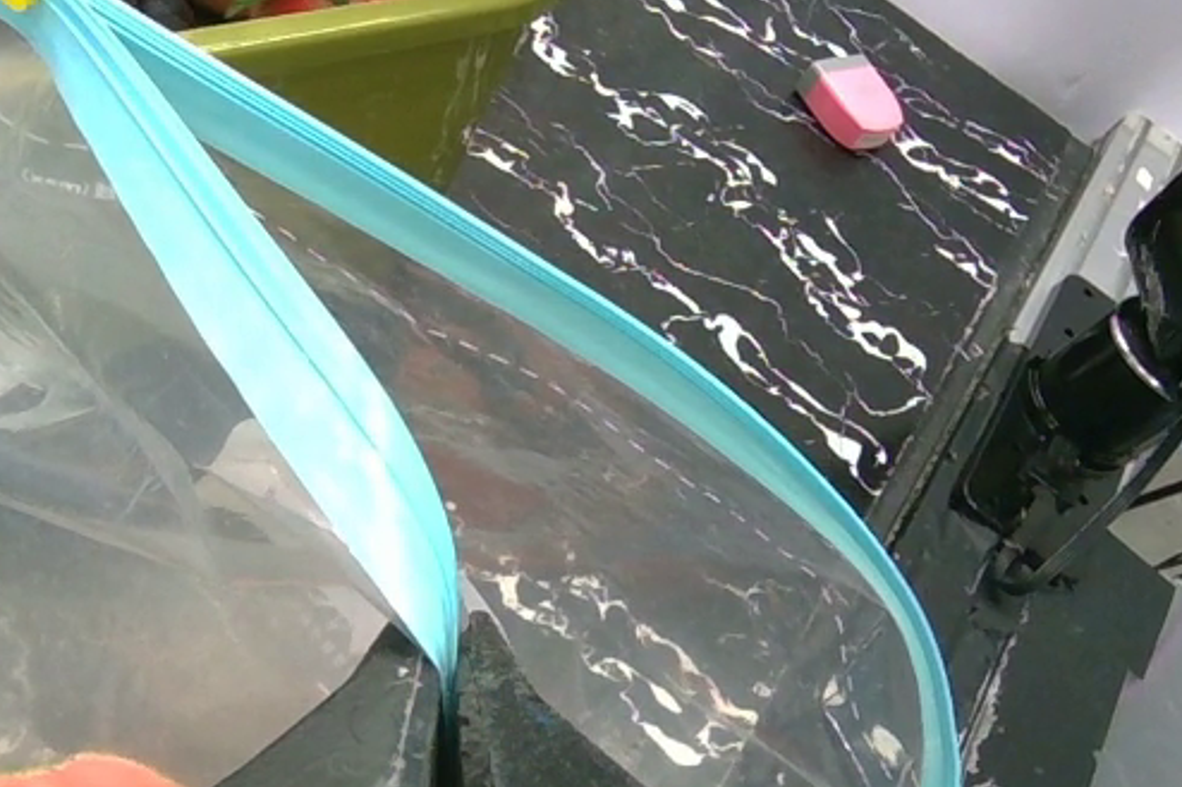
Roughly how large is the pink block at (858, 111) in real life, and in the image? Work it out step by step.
Real span ≈ 5.9 cm
Edge pixels: (822, 60), (881, 144)
Span in the image = √((881 − 822)² + (144 − 60)²) = 103 px
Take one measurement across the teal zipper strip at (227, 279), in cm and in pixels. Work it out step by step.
Real span ≈ 1.3 cm
Edge pixels: (185, 310), (274, 246)
Span in the image = √((274 − 185)² + (310 − 246)²) = 110 px
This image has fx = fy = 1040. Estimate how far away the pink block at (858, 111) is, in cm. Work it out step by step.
Depth = focal length × real span ÷ span in the image = 1040 × 5.9 ÷ 103 = 59.6 cm
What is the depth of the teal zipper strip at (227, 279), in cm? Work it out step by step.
Depth = focal length × real span ÷ span in the image = 1040 × 1.3 ÷ 110 = 12.3 cm
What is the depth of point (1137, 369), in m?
0.455
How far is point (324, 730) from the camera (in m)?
0.096
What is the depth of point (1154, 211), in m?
0.437
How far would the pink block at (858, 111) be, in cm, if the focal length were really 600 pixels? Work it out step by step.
Depth = focal length × real span ÷ span in the image = 600 × 5.9 ÷ 103 = 34.4 cm
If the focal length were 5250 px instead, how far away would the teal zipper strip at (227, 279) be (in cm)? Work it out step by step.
Depth = focal length × real span ÷ span in the image = 5250 × 1.3 ÷ 110 = 62.0 cm
